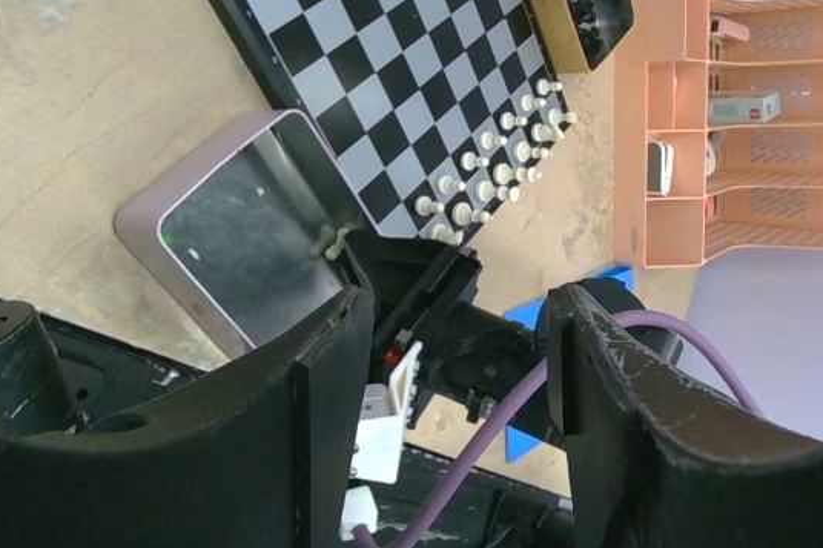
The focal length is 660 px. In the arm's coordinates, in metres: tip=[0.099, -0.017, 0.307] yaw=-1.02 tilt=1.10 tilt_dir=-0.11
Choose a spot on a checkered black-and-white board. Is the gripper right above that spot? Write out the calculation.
Checkered black-and-white board: at (372, 8)
Spot straight below the gripper: (39, 216)
Offset right in the image ~ 0.206 m
Offset up in the image ~ 0.138 m
Image right, in the arm's axes = (cos(yaw), sin(yaw)) = (cos(-1.02), sin(-1.02)) = (0.523, -0.852)
Image up, in the arm's axes = (-sin(yaw), cos(yaw)) = (0.852, 0.523)
Move = offset right * image right + offset up * image up = 0.206 * (0.523, -0.852) + 0.138 * (0.852, 0.523) = (0.225, -0.103) m
New position = tip + move = (0.099, -0.017) + (0.225, -0.103) = (0.324, -0.120) m
Distance to move = sqrt(0.225**2 + (-0.103)**2) = 0.247 m
Lined up (within 0.02 m)? 0.247 >= 0.02, so no
